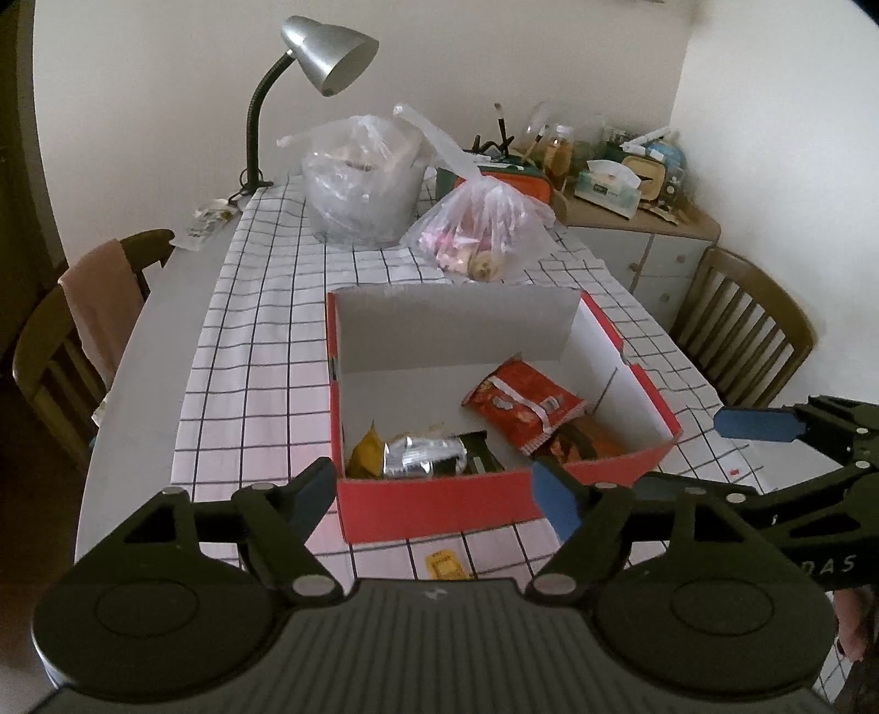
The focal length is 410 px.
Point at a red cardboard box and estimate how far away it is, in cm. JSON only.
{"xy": [440, 503], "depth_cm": 27.0}
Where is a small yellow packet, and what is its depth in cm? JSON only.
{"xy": [448, 566], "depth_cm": 29.5}
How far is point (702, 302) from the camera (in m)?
1.041
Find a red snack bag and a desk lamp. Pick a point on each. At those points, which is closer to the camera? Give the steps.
Red snack bag: pixel (522, 404), depth ≈ 39.4 cm
Desk lamp: pixel (324, 55), depth ≈ 50.6 cm
Compare the depths: 39.4 < 50.6
Closer to the camera: red snack bag
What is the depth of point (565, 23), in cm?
75.5
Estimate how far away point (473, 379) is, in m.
0.463
